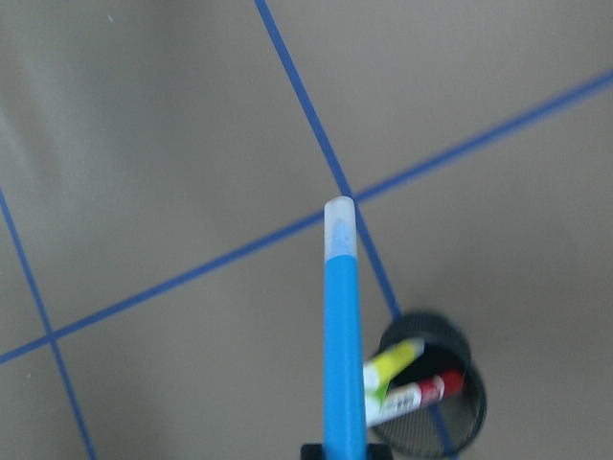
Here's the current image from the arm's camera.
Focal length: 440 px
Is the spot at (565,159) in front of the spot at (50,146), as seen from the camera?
yes

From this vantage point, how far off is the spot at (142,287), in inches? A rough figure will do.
20

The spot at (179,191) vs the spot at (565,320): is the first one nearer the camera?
no

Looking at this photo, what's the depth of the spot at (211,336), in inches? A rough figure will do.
19

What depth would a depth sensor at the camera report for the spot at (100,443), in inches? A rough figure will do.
21

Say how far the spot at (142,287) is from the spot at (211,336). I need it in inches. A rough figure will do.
4

